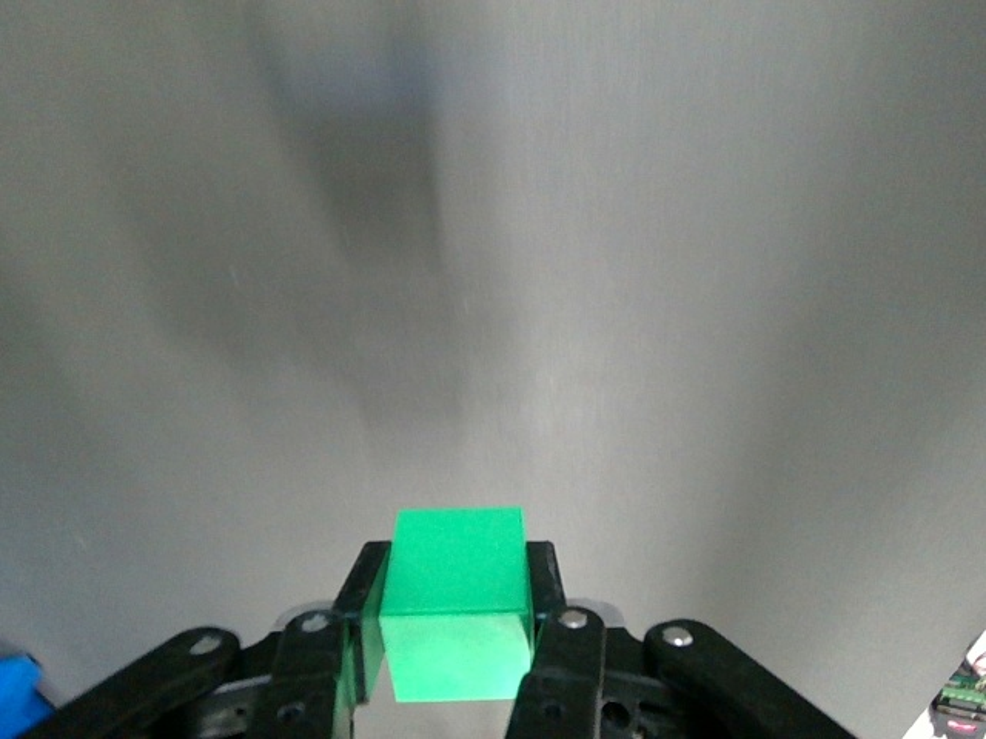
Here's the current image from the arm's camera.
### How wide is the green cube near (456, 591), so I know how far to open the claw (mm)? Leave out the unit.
33

